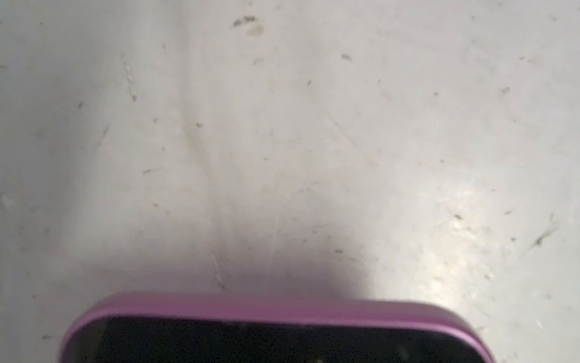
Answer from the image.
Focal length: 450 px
(1) Depth to point (344, 53), please. In cm, please. Use a full sentence.
Solution: The distance between the lens and point (344, 53) is 11 cm.
(2) how about point (17, 196), is it farther than 4 cm from the camera
True or false?
Solution: true
(3) Quick check: how far is point (17, 196) from point (457, 91), in cm? Use a full sentence.
Solution: The real-world distance between point (17, 196) and point (457, 91) is approximately 10 cm.
(4) At what distance from the camera does point (46, 82) appear, in cm? Use a full sentence.
Solution: The camera sees point (46, 82) at a depth of 10 cm.
(5) What's the 3D distance point (344, 53) to point (46, 82), in cm? Use a full sentence.
Solution: Point (46, 82) lies at a distance from point (344, 53) of about 7 cm.
